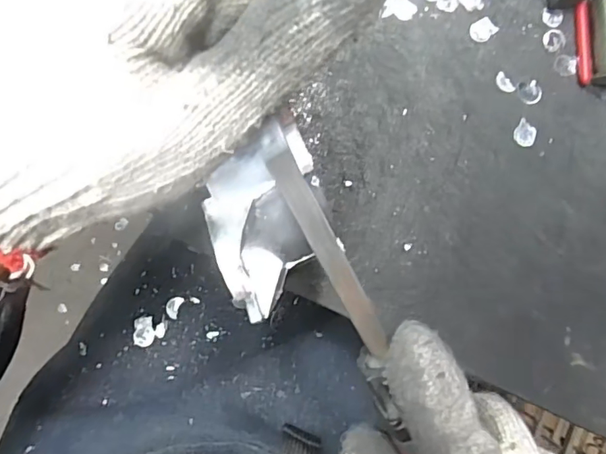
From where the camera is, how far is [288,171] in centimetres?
17.1

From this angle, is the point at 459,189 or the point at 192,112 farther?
the point at 459,189

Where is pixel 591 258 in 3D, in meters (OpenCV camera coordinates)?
(0.187, 0.020, 0.321)

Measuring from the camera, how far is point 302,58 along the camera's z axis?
0.136m

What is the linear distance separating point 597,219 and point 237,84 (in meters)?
0.287

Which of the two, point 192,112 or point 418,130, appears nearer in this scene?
point 192,112

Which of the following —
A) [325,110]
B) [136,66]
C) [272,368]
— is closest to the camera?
[136,66]

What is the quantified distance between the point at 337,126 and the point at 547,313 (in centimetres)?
17.9

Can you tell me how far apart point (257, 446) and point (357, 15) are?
0.872ft

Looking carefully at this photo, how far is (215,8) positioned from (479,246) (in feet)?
0.785

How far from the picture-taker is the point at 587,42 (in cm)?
31.5

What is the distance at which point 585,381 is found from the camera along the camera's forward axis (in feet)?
1.049

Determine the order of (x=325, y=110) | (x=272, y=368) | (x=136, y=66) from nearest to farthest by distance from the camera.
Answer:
(x=136, y=66), (x=325, y=110), (x=272, y=368)

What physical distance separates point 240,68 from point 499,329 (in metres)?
0.253

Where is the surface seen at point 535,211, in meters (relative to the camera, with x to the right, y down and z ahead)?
(0.152, -0.011, 0.322)

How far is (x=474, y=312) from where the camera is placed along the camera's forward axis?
0.316 m

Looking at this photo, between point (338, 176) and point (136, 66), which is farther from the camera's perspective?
point (338, 176)

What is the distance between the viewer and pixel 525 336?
317mm

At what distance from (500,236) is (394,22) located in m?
0.154

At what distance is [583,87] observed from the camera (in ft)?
1.055

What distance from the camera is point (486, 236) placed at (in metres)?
0.317

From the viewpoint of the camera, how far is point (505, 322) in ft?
1.036

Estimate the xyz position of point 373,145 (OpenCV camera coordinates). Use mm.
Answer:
(45, -53, 311)
